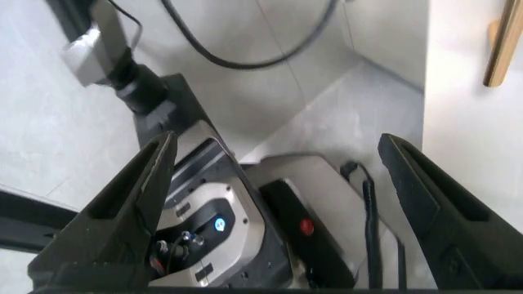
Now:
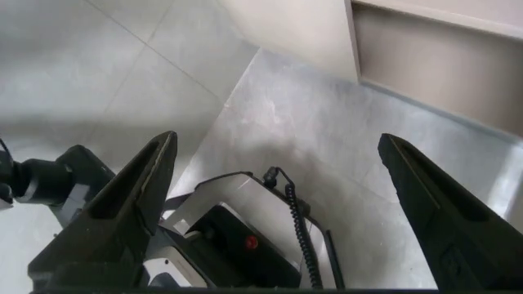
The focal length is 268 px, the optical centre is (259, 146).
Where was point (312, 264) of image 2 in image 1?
[375, 270]
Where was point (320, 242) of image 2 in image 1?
[392, 250]
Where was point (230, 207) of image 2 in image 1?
[293, 185]
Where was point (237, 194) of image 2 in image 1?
[304, 175]
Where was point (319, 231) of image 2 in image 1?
[394, 240]
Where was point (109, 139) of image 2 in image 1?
[199, 93]
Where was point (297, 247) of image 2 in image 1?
[359, 249]
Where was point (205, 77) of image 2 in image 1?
[301, 69]
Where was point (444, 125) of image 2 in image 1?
out of view
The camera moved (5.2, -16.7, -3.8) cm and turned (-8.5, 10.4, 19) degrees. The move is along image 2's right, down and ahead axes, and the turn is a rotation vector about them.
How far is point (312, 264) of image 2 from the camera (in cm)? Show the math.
Match in image 1: (375, 270)
Lens distortion: small
Without the rotation = (375, 270) rotated by (8.5, -10.4, -19) degrees = (342, 187)
Parallax in y = 187 − 264 = -77 px
Pixels from centre = 187 − 146 = 41 px
Depth = (focal length × move down − pixels from centre × move ahead) ÷ parallax = (268 × (-16.7) − 41 × (-3.8)) ÷ (-77) = (-4475.6 − (-155.8)) ÷ (-77) = -4319.8 ÷ (-77) = 56.1 cm
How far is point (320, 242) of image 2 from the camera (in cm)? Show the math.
Match in image 1: (392, 250)
Lens distortion: small
Without the rotation = (392, 250) rotated by (8.5, -10.4, -19) degrees = (350, 166)
Parallax in y = 166 − 242 = -76 px
Pixels from centre = 166 − 146 = 20 px
Depth = (focal length × move down − pixels from centre × move ahead) ÷ parallax = (268 × (-16.7) − 20 × (-3.8)) ÷ (-76) = (-4475.6 − (-76)) ÷ (-76) = -4399.6 ÷ (-76) = 57.9 cm
